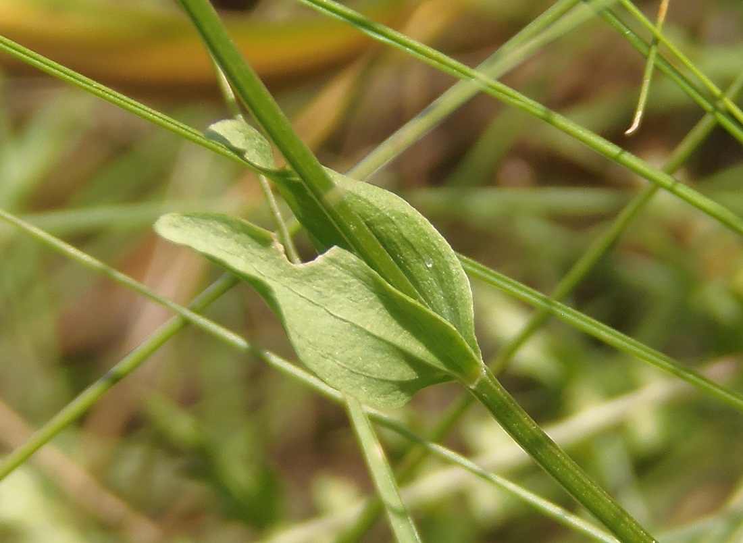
physical length of the opposite leaf pair	27 mm
the opposite leaf pair camera range	86 mm
